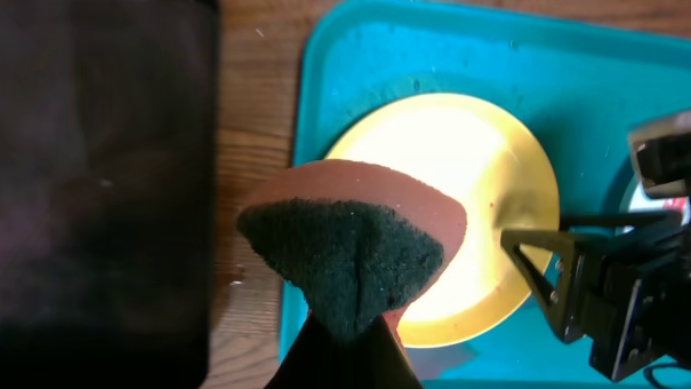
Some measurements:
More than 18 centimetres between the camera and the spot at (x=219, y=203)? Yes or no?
Yes
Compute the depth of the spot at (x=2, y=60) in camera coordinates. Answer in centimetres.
Close to 22.9 centimetres.
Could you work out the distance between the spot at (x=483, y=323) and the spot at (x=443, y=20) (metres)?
Straight line: 0.230 metres.
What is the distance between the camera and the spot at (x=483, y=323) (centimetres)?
Depth: 29.7 centimetres.
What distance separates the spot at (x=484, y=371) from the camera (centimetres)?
That's 31.7 centimetres.
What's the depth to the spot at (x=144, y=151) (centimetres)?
Approximately 25.0 centimetres.
